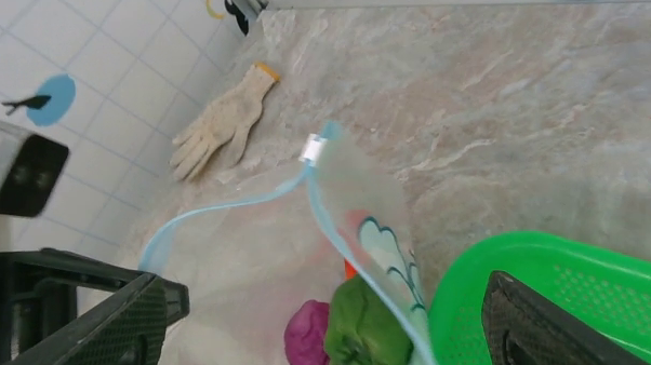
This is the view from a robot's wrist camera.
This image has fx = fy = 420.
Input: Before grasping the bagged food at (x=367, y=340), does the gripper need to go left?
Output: no
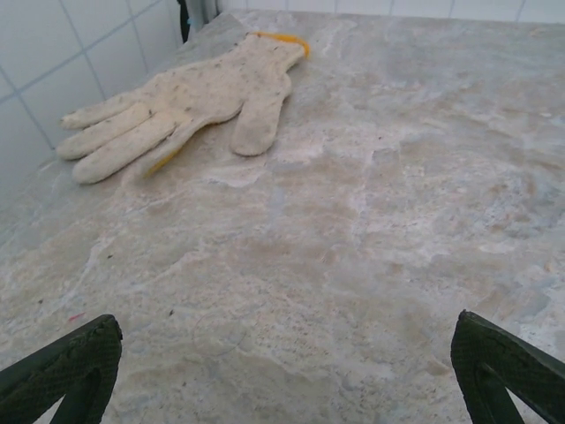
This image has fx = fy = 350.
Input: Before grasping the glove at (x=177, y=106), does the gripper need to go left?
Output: yes
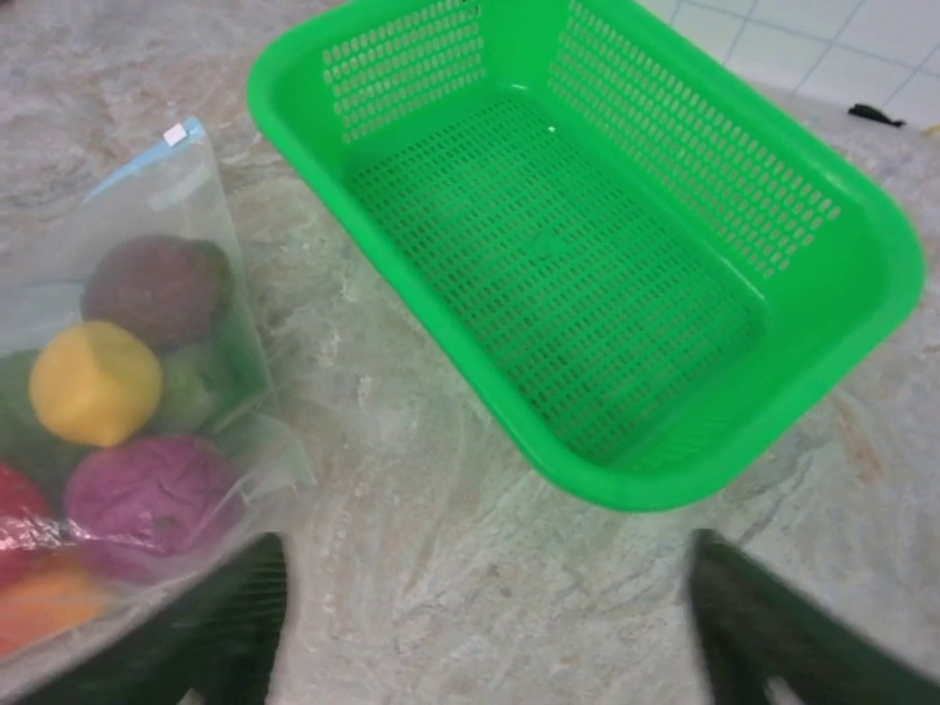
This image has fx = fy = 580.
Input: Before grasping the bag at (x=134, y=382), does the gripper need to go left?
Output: yes
